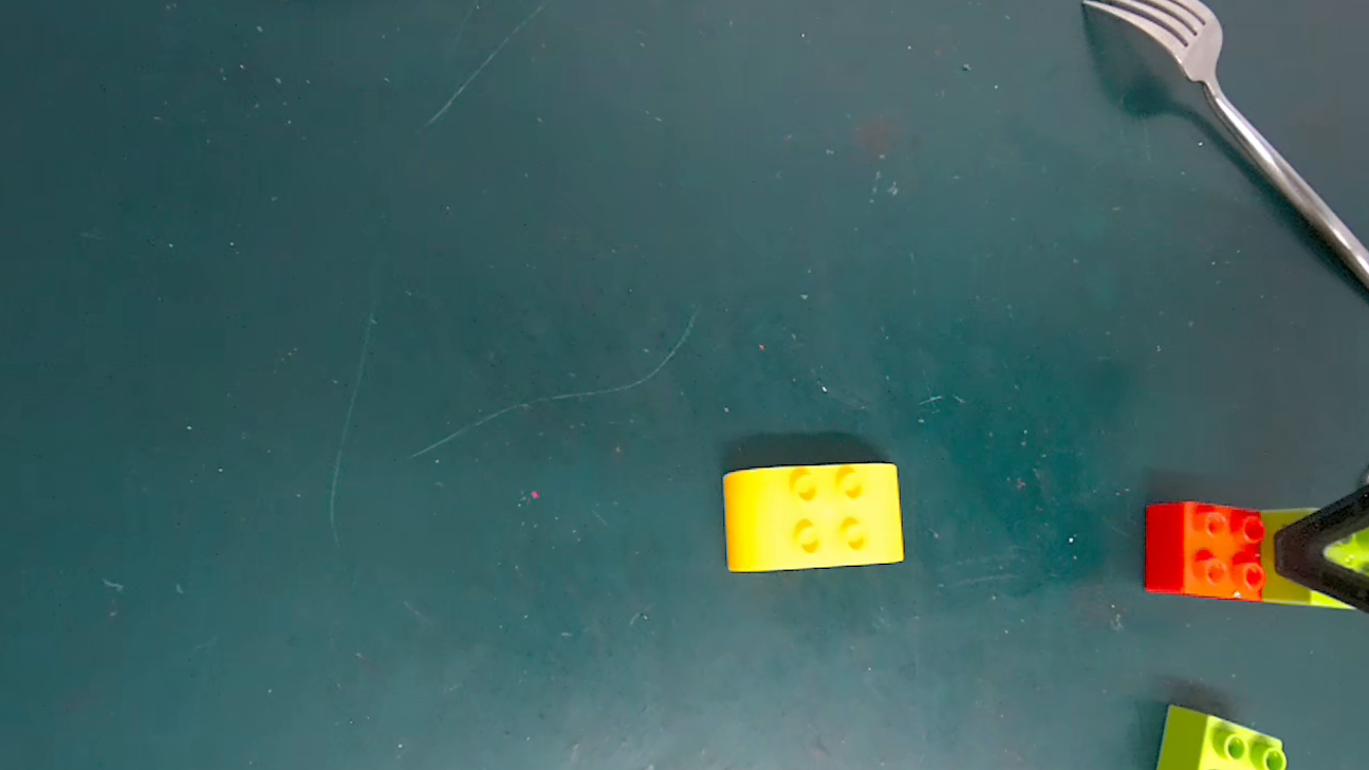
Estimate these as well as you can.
(1) From the camera's angle, does the lime green square studded brick located at <1221, 765> head right if it's pushed at the yellow square brick located at <806, 518>?
Solution: No.
(2) If you number the objects in this photo along a horizontal line so that the yellow square brick located at <806, 518> gets a larger number than the lime green square studded brick located at <1221, 765>, do you start counting from the right or left?
Solution: Right.
